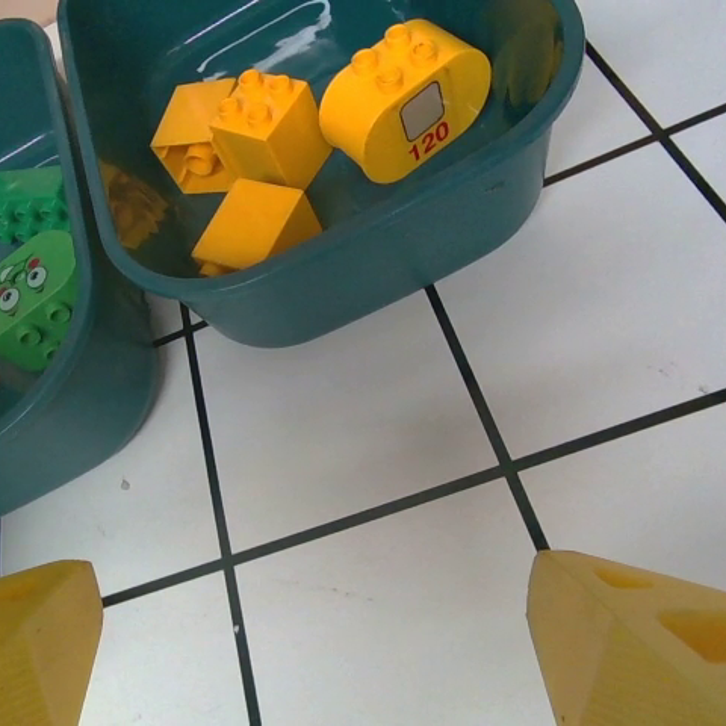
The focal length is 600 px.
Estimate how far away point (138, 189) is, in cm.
24.3
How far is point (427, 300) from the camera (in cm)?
22.5
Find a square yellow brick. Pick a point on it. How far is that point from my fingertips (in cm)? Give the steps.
Where the fingertips would meet: at (310, 590), depth ~ 9.3 cm
Square yellow brick: at (182, 144), depth ~ 25.8 cm
Ahead = object depth - fingertip depth = 25.8 - 9.3 = 16.5 cm
Right of the fingertips ~ -5.2 cm
Down from the fingertips ~ -13.2 cm
Distance = sqrt(ahead**2 + right**2 + down**2) = sqrt(16.5**2 + (-5.2)**2 + (-13.2)**2) = 21.8 cm
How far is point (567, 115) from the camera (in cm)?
24.0
